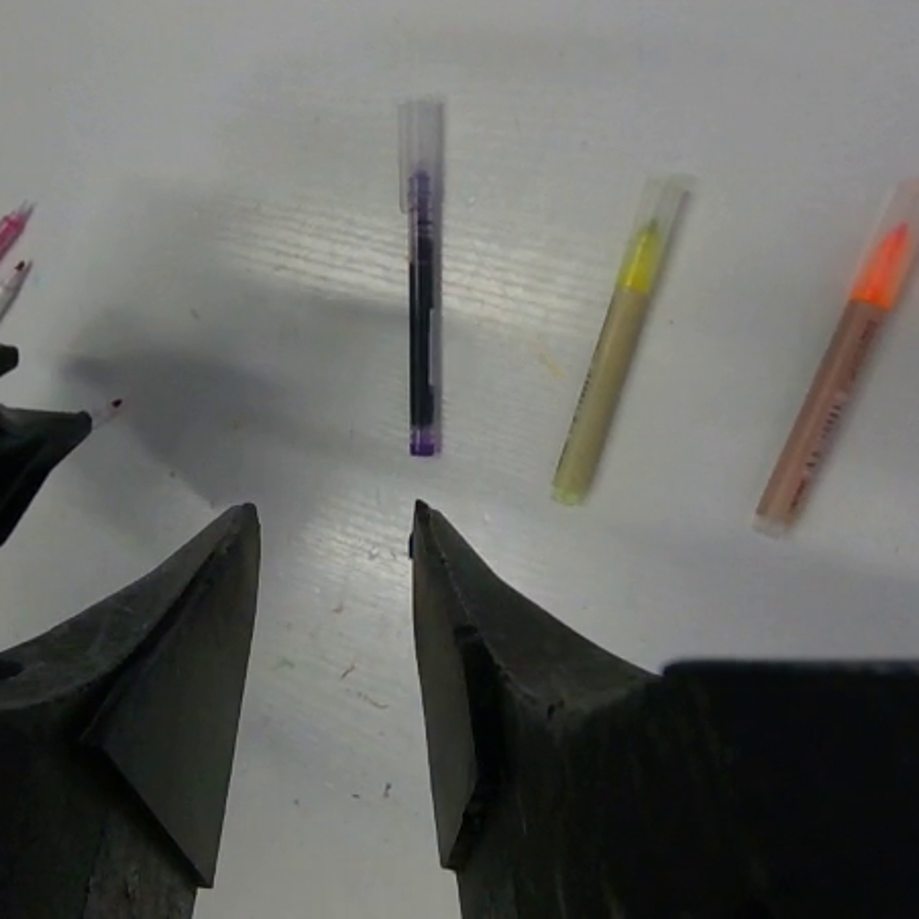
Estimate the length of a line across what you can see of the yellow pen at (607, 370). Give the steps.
Actual size: about 12.2 cm
Edge pixels: (564, 503), (671, 178)
Apparent size = sqrt((671 - 564)^2 + (503 - 178)^2) = 342 px
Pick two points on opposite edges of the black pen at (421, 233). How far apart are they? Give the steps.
Actual size: about 14.2 cm
Edge pixels: (421, 98), (421, 455)
Apparent size = 455 - 98 = 357 px
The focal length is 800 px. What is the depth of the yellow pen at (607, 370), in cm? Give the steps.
Distance from the camera = focal length * actual size / apparent size = 800 * 12.2 / 342 = 28.5 cm
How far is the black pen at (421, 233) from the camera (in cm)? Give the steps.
Distance from the camera = focal length * actual size / apparent size = 800 * 14.2 / 357 = 31.8 cm
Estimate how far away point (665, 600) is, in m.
0.288
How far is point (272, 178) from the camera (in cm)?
35.0
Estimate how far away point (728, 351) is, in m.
0.275
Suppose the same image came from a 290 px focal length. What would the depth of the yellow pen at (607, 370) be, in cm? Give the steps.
Distance from the camera = focal length * actual size / apparent size = 290 * 12.2 / 342 = 10.3 cm
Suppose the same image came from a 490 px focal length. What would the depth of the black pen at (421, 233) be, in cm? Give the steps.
Distance from the camera = focal length * actual size / apparent size = 490 * 14.2 / 357 = 19.5 cm
